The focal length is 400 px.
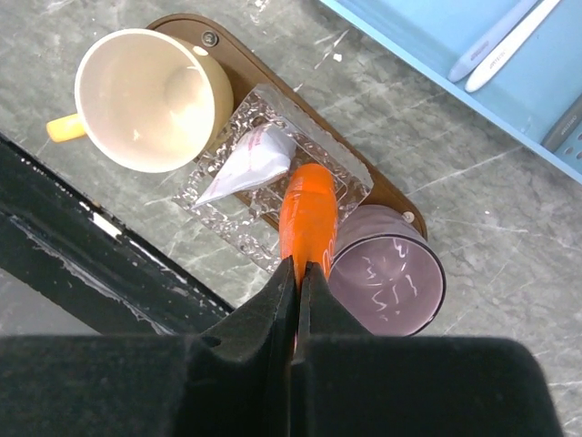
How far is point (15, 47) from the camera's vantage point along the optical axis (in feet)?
1.16

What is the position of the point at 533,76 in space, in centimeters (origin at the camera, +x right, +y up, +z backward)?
(20.7, 12.2, -32.2)

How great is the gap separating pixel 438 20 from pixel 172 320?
1.279 ft

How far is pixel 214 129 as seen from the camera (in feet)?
0.78

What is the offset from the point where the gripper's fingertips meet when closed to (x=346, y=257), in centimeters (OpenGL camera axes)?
(3.7, -1.0, -13.6)

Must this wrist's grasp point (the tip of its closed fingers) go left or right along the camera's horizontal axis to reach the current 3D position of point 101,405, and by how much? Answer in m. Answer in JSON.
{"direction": "left", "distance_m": 0.019}

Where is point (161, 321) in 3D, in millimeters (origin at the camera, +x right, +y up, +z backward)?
(-140, -112, -437)

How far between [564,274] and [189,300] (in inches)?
15.40

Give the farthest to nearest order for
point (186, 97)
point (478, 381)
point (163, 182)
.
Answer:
1. point (163, 182)
2. point (186, 97)
3. point (478, 381)

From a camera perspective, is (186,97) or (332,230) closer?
(332,230)

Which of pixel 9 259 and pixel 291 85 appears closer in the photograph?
pixel 291 85

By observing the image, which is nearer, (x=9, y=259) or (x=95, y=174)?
(x=95, y=174)

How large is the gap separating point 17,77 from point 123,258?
18.7cm

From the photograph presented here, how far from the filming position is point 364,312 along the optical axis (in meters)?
0.30

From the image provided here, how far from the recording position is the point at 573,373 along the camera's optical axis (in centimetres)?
42.4

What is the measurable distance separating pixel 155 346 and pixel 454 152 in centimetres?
36.4

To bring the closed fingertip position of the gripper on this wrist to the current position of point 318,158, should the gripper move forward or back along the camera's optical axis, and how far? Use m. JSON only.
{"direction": "forward", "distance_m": 0.108}

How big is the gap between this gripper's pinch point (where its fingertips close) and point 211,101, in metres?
0.13

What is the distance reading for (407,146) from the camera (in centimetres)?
35.4

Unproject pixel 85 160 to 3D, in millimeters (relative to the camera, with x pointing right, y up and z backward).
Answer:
(-193, 55, -384)

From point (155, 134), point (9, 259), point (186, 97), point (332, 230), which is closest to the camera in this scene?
point (332, 230)

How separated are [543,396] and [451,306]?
0.41m

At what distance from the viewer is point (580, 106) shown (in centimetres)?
32.2

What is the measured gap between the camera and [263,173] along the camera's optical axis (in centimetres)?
19.0

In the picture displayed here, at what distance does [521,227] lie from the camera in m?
0.37

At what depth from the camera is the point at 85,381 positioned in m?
0.03

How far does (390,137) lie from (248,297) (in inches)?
8.57
